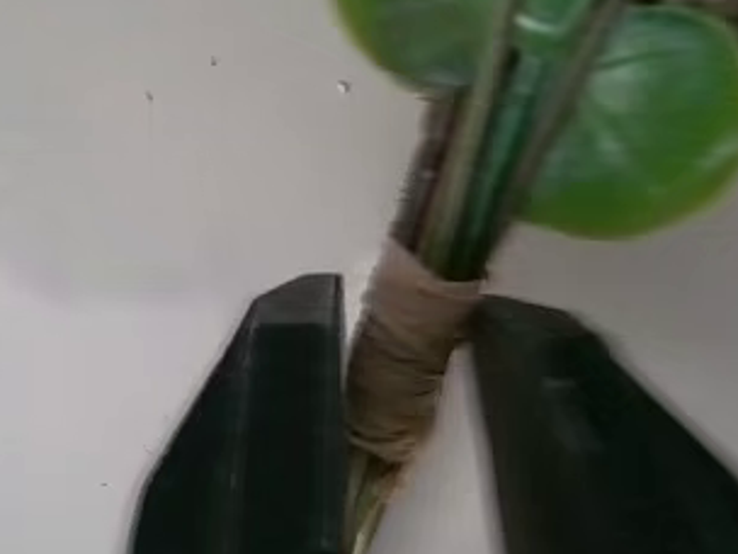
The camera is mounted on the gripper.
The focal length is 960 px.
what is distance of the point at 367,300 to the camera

Somewhere near 10.3 centimeters.

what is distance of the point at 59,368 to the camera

Somewhere near 14.5 centimeters.

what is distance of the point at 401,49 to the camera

Somewhere near 9.4 centimeters.

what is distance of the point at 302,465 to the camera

Somewhere near 7.2 centimeters.

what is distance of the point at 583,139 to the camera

Somewhere near 9.3 centimeters.

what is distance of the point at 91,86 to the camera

Somewhere near 13.7 centimeters.

